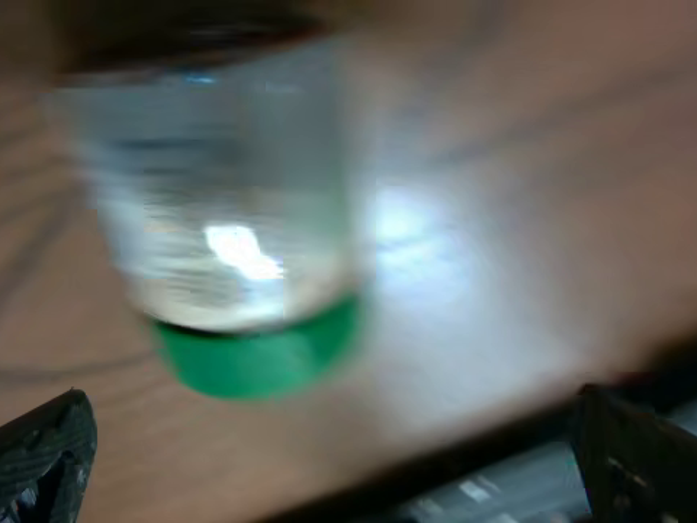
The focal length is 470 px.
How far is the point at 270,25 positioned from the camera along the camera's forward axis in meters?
0.14

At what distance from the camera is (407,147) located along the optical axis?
0.16m

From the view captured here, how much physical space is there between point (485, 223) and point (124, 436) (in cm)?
18.9

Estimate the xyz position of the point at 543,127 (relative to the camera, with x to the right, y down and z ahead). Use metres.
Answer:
(0.067, -0.046, 0.164)

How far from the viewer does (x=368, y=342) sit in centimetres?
20.5

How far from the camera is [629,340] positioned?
0.22 m

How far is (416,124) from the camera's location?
158mm

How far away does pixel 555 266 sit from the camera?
196mm

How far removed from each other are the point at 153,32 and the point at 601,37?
13.8cm

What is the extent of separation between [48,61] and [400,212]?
122mm

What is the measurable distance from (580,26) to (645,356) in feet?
0.52

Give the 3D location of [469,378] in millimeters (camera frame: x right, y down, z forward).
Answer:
(56, 55, 223)

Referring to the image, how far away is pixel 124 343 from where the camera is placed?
18.9 centimetres

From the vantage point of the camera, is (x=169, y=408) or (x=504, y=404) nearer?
(x=169, y=408)

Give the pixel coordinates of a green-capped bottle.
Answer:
(228, 218)

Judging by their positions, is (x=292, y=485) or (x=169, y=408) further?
(x=292, y=485)

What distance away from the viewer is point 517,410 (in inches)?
9.44

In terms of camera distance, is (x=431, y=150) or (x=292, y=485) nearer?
(x=431, y=150)
